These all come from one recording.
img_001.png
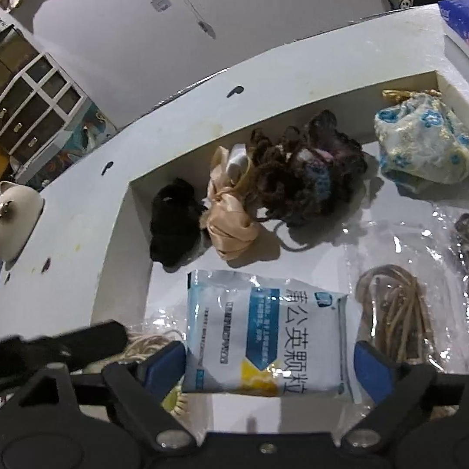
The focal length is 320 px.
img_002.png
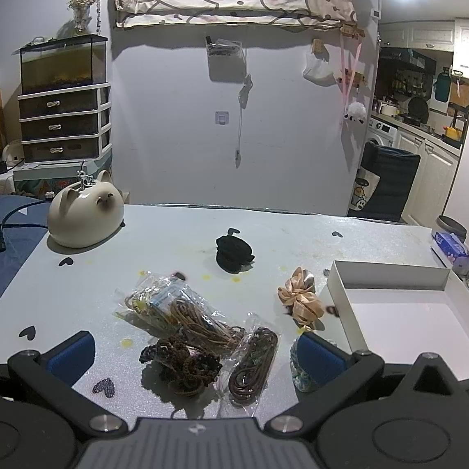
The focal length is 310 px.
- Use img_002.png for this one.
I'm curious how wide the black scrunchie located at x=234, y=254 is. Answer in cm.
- 6.7 centimetres.
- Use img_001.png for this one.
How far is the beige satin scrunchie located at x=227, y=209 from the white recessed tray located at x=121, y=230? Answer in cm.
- 12.4 centimetres.
